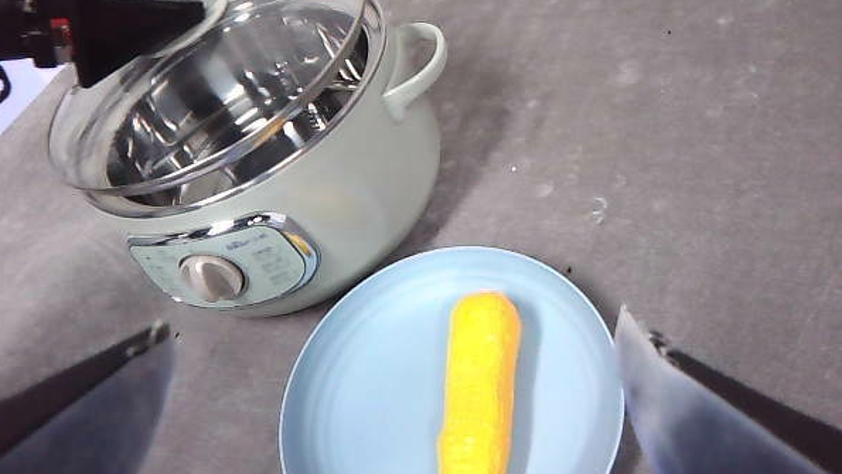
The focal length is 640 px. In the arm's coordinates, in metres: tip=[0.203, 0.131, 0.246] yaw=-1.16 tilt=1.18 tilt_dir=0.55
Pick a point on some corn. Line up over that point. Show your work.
Corn: pixel (481, 411)
Where the gripper would land: below the picture
Gap right in the picture ~ -0.019 m
Gap up in the picture ~ 0.088 m
Picture right, in the arm's axes = (cos(yaw), sin(yaw)) = (cos(-1.16), sin(-1.16)) = (0.399, -0.917)
Picture up, in the arm's axes = (-sin(yaw), cos(yaw)) = (0.917, 0.399)
Move = gap right * picture right + gap up * picture up = -0.019 * (0.399, -0.917) + 0.088 * (0.917, 0.399) = (0.073, 0.053) m
New position = tip + move = (0.203, 0.131) + (0.073, 0.053) = (0.276, 0.184) m
Length of the move = sqrt(0.073**2 + 0.053**2) = 0.090 m
Lined up to begin with (within 0.02 m)? 0.090 >= 0.02, so no
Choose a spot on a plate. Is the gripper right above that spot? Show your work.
Plate: pixel (348, 418)
Where the gripper would land: below the picture
Gap right in the picture ~ -0.106 m
Gap up in the picture ~ 0.114 m
Picture right, in the arm's axes = (cos(yaw), sin(yaw)) = (cos(-1.16), sin(-1.16)) = (0.399, -0.917)
Picture up, in the arm's axes = (-sin(yaw), cos(yaw)) = (0.917, 0.399)
Move = gap right * picture right + gap up * picture up = -0.106 * (0.399, -0.917) + 0.114 * (0.917, 0.399) = (0.062, 0.143) m
New position = tip + move = (0.203, 0.131) + (0.062, 0.143) = (0.265, 0.274) m
Length of the move = sqrt(0.062**2 + 0.143**2) = 0.156 m
Lined up (within 0.02 m)? 0.156 >= 0.02, so no
